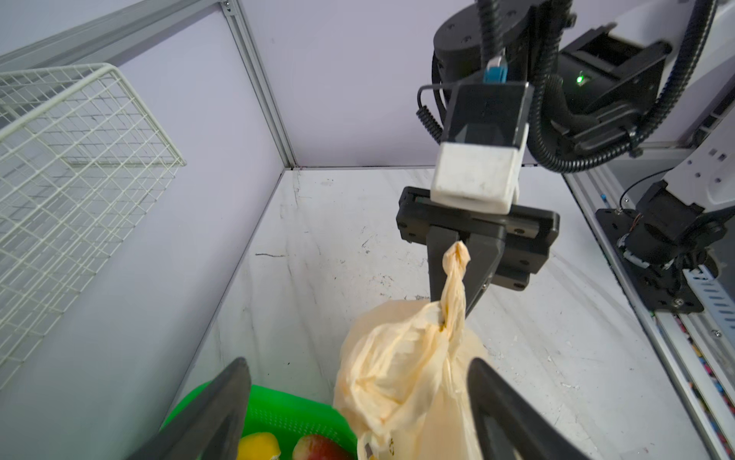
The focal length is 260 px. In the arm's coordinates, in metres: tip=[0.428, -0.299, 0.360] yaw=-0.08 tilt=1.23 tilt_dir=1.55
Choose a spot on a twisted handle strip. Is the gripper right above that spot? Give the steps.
Twisted handle strip: pixel (453, 279)
Spot straight below the gripper: (399, 457)
Error right in the image ≈ 0.051 m
Error up in the image ≈ 0.055 m
Image right, in the arm's axes = (cos(yaw), sin(yaw)) = (cos(-0.08), sin(-0.08)) = (0.997, -0.080)
Image up, in the arm's axes = (-sin(yaw), cos(yaw)) = (0.080, 0.997)
Move = error right · image right + error up · image up = 0.051 · (0.997, -0.080) + 0.055 · (0.080, 0.997) = (0.055, 0.051) m
Target = tip + move = (0.428, -0.299) + (0.055, 0.051) = (0.483, -0.248) m
Length of the move = √(0.055² + 0.051²) = 0.075 m
Lined up (within 0.02 m)? 0.075 ≥ 0.02, so no
